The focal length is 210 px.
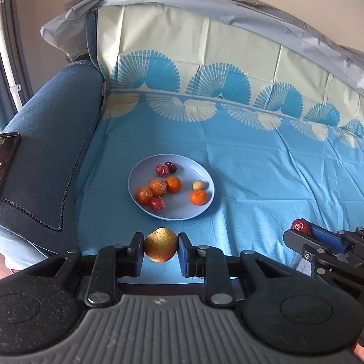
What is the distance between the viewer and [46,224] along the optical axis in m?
0.277

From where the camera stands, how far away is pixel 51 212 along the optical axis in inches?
11.85

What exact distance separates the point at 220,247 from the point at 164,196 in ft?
0.527

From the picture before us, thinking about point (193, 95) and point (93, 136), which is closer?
point (93, 136)

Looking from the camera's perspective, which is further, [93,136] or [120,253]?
[93,136]

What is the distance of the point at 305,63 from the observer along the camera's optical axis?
0.680 metres

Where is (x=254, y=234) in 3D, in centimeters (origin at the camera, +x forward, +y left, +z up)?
(42.6, -16.0, -11.2)

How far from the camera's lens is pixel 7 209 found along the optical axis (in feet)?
0.721

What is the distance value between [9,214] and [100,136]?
15.32 inches

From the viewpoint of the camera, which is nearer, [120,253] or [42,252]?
[120,253]

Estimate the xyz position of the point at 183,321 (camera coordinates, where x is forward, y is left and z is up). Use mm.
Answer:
(50, -1, -40)

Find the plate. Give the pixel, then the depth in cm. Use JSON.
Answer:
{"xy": [140, 179], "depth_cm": 46.4}

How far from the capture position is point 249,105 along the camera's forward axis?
0.797 meters

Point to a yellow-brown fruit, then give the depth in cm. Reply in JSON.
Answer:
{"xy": [161, 245], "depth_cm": 12.9}

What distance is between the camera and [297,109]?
2.677 feet

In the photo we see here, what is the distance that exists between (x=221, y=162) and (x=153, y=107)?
323mm

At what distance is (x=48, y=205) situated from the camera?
298 mm

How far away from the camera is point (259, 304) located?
2.17 inches

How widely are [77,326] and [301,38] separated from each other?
1004mm
